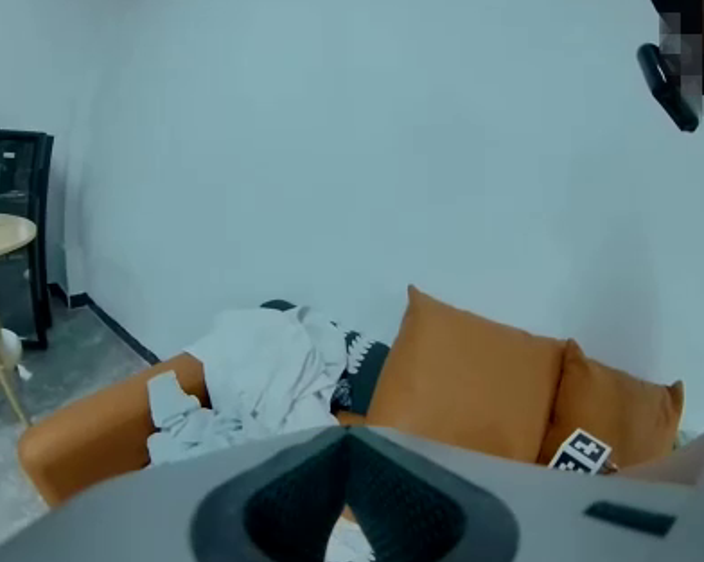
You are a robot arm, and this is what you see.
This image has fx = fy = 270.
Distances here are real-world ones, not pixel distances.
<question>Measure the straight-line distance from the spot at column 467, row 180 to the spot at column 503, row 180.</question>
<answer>7.5 cm</answer>
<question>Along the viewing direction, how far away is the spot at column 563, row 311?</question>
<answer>49.9 cm</answer>
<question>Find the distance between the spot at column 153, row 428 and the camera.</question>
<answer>43.1 cm</answer>
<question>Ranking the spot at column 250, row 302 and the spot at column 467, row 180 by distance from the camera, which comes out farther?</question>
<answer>The spot at column 250, row 302</answer>
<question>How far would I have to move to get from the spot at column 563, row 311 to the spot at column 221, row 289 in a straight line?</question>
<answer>91.0 cm</answer>
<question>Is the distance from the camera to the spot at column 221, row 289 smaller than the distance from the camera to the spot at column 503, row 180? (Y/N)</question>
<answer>N</answer>
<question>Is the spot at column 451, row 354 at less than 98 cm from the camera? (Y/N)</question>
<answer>Y</answer>
